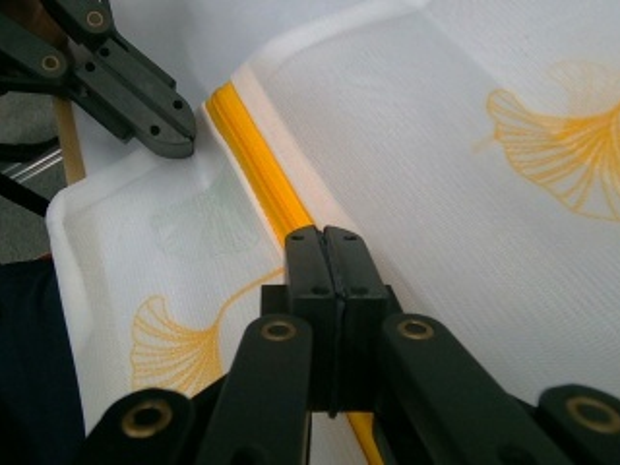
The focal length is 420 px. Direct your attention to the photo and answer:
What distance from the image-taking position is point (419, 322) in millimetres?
69

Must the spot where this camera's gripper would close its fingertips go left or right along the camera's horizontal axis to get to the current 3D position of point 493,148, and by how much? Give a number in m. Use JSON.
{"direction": "right", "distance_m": 0.050}

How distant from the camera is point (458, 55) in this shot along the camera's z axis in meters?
0.141

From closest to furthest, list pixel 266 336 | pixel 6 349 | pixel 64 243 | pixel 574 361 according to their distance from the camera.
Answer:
1. pixel 266 336
2. pixel 574 361
3. pixel 64 243
4. pixel 6 349

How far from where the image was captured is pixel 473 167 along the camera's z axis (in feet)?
0.402

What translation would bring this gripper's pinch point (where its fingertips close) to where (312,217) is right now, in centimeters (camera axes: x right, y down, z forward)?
(-0.1, -1.1, 1.3)

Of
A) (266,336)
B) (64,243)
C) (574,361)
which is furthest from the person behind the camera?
(64,243)

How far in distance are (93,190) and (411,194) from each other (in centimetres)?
11.5

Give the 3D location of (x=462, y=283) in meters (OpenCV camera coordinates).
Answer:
(0.038, 0.013, 0.110)

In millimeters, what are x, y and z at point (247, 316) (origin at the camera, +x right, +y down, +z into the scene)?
(-18, 24, 119)

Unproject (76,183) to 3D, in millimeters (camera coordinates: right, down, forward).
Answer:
(-90, -19, 157)

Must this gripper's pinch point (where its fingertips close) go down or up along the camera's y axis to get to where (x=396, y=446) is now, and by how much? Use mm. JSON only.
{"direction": "down", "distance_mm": 26}

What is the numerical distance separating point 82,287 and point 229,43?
114 millimetres

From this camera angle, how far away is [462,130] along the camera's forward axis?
5.06 inches

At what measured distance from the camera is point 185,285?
0.129 metres

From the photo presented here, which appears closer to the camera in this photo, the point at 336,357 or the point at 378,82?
the point at 336,357

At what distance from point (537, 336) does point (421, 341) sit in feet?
0.171

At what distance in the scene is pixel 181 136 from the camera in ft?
0.442

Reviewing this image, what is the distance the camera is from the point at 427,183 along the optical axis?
0.124 metres

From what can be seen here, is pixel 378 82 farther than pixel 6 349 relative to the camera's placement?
No

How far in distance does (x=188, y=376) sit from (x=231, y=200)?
0.184 feet

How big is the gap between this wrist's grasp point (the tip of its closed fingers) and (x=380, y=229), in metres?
0.021

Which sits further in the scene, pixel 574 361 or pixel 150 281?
pixel 150 281

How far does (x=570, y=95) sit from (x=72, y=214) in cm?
16.9

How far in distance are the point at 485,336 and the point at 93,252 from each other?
4.95 inches

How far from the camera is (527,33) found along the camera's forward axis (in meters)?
0.138

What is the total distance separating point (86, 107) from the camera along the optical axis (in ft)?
0.427
